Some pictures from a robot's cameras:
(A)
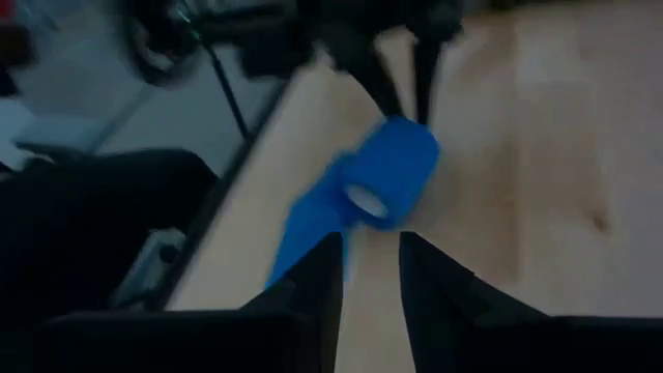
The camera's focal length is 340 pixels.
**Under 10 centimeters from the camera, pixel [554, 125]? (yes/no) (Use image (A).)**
No

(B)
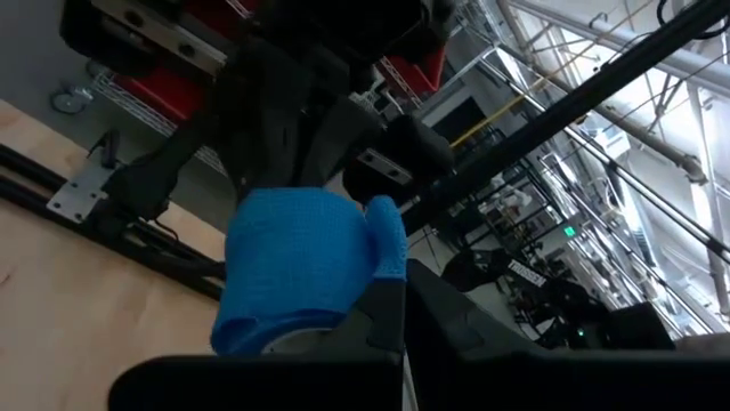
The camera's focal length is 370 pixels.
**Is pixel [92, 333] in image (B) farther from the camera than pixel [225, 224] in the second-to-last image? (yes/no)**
Yes

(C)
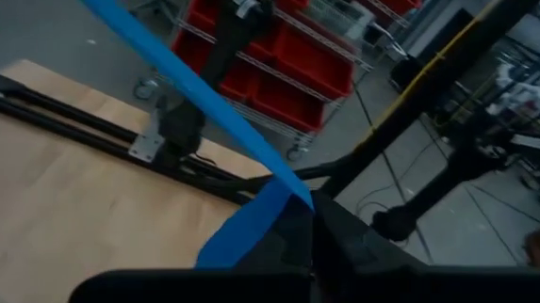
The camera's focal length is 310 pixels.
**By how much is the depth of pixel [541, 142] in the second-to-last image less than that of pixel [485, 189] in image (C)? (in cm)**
352.7

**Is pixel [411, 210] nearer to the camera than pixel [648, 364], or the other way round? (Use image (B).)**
pixel [648, 364]

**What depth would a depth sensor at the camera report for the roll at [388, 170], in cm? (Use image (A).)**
18.8

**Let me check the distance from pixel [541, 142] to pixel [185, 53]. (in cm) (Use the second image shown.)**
57.3

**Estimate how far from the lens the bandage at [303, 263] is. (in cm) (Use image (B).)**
11.0

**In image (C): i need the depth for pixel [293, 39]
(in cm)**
206.0

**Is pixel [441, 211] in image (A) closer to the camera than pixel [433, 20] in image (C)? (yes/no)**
Yes

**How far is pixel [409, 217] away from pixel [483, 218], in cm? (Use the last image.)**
367.6

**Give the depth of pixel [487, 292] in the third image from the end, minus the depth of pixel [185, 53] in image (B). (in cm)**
-9.1

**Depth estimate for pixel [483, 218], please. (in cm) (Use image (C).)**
363.6

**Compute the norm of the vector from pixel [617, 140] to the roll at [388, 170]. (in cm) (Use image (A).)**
14.4

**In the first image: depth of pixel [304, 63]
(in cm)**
21.9

